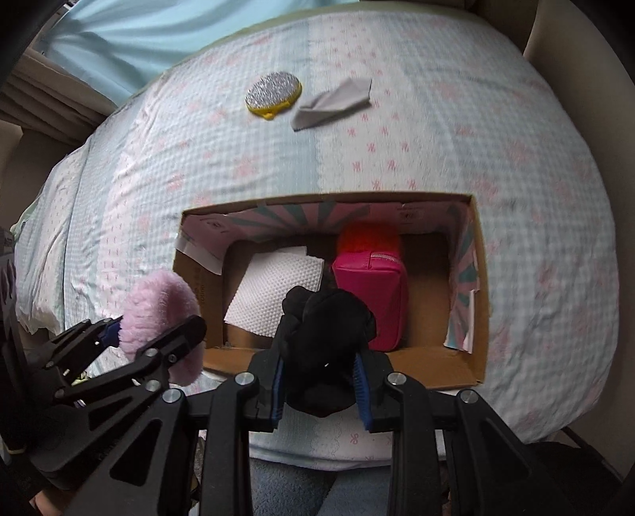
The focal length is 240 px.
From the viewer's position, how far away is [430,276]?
0.844ft

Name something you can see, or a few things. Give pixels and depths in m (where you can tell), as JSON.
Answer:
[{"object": "bed", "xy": [536, 179]}, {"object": "grey cloth", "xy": [333, 105], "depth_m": 0.318}, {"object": "open cardboard box", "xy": [478, 286], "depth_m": 0.168}]

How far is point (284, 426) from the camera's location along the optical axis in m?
0.28

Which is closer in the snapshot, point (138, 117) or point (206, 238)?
point (206, 238)

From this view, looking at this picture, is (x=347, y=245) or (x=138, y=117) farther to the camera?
(x=138, y=117)

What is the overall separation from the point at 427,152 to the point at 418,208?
0.452 feet

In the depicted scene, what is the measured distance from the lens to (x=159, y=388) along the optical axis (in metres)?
0.07

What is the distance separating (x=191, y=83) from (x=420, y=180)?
1.987ft

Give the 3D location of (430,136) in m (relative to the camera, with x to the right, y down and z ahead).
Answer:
(0.157, -0.186, 0.279)

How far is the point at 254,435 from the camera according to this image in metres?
0.28

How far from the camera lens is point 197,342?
131 mm

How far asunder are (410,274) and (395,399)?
21.1 centimetres

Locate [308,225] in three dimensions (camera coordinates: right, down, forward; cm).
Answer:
(-1.1, -4.9, 26.7)

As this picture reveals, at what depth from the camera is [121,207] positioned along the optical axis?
1.407 ft

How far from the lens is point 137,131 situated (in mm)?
464

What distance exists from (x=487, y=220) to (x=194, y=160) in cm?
47.9

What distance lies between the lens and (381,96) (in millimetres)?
304

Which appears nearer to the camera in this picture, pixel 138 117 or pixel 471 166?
pixel 471 166
